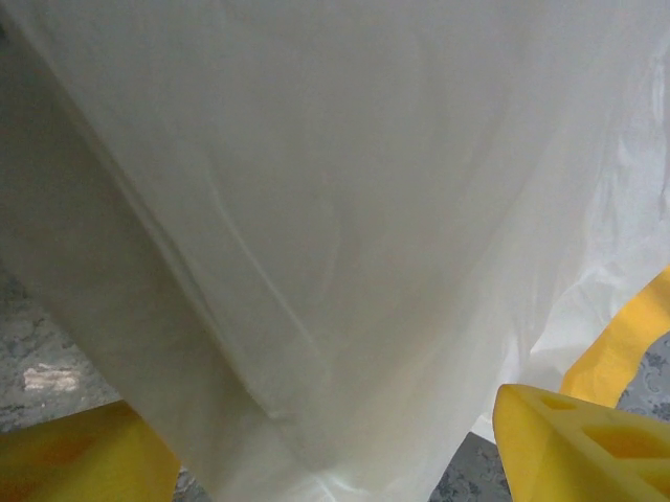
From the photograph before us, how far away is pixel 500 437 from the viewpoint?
0.091 m

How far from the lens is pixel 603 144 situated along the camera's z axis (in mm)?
158

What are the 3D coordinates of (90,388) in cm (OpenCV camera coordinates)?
(-7.3, 4.0, 11.9)

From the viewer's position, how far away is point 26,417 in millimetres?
112

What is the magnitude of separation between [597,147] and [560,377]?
4.66 inches

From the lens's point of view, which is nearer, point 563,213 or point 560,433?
point 560,433

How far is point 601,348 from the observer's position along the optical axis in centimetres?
21.9

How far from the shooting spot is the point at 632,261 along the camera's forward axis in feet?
0.652

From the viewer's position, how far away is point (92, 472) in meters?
0.060

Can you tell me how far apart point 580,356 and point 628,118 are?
124 mm

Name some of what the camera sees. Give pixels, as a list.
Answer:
- white translucent sheet (314, 210)

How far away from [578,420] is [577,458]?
0.39 inches

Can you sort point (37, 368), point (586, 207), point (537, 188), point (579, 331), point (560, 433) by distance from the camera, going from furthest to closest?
point (579, 331), point (586, 207), point (537, 188), point (37, 368), point (560, 433)

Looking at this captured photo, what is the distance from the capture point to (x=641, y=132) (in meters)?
0.168

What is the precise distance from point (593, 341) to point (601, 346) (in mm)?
13

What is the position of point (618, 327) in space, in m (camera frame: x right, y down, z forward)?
(0.152, 0.041, 0.218)

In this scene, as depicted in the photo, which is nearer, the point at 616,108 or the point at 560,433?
the point at 560,433

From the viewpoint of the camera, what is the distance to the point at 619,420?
0.234 feet
